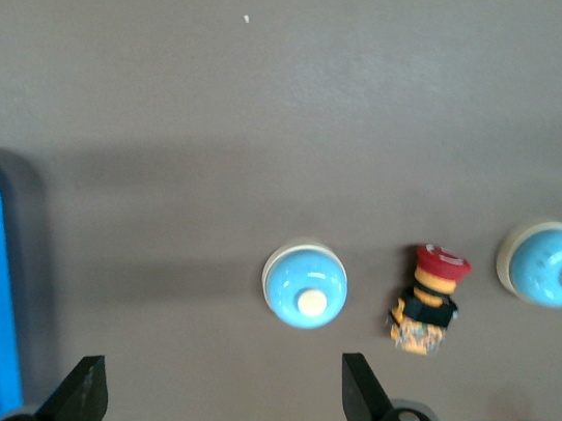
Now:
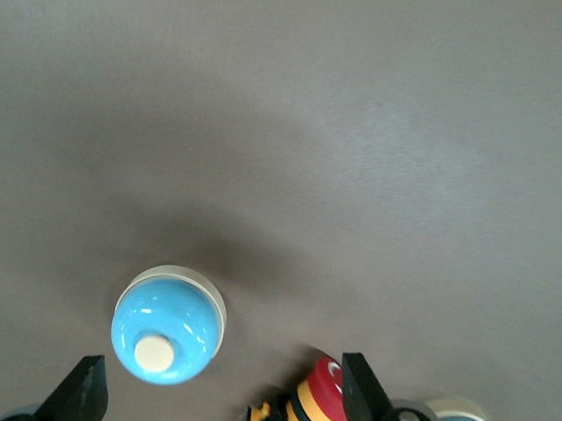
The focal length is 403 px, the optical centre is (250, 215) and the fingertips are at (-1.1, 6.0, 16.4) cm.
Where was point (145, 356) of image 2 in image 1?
[308, 308]
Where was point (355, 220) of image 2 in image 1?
[386, 143]
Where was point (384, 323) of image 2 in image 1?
[446, 199]
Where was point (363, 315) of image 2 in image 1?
[429, 203]
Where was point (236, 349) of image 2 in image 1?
[358, 275]
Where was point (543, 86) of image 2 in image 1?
out of view
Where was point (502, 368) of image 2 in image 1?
[547, 181]
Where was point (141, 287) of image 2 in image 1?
[275, 269]
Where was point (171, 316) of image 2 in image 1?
[307, 275]
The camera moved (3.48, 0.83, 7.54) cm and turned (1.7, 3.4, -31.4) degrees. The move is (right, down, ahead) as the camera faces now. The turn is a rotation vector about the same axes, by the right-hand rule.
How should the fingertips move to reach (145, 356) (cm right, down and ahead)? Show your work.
In image 1: (308, 308)
Lens distortion: small
With the camera's turn undone = (308, 308) rotated by (-1.7, -3.4, 31.4) degrees = (225, 330)
Parallax in x = 225 - 145 = 80 px
Pixels from centre = 225 - 250 = -25 px
Depth = (focal length * move right - pixels from centre * move ahead) / parallax = (403 * 3.48 - (-25) * 7.54) / 80 = (1402.44 - (-188.5)) / 80 = 1590.94 / 80 = 19.9 cm
Right of the camera = (x - centre x) * depth / focal length = (145 - 250) * 19.9 / 403 = -5.2 cm
Down from the camera = (y - centre y) * depth / focal length = (356 - 215) * 19.9 / 403 = 7.0 cm
From the fingertips = (right, down, depth) - fingertips = (-5.2, 7.0, 19.9) - (-1.1, 6.0, 16.4) = (-4.1, 1.0, 3.5) cm
Would closing now pinch that exact spot? no
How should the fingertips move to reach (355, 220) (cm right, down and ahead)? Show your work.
In image 1: (386, 143)
Lens distortion: small
With the camera's turn undone = (386, 143) rotated by (-1.7, -3.4, 31.4) degrees = (375, 229)
Parallax in x = 375 - 355 = 20 px
Pixels from centre = 375 - 250 = 125 px
Depth = (focal length * move right - pixels from centre * move ahead) / parallax = (403 * 3.48 - 125 * 7.54) / 20 = (1402.44 - 942.5) / 20 = 459.94 / 20 = 23.0 cm
Right of the camera = (x - centre x) * depth / focal length = (355 - 250) * 23.0 / 403 = 6.0 cm
Down from the camera = (y - centre y) * depth / focal length = (220 - 215) * 23.0 / 403 = 0.3 cm
From the fingertips = (right, down, depth) - fingertips = (6.0, 0.3, 23.0) - (-1.1, 6.0, 16.4) = (7.1, -5.7, 6.6) cm
Would closing now pinch that exact spot? no
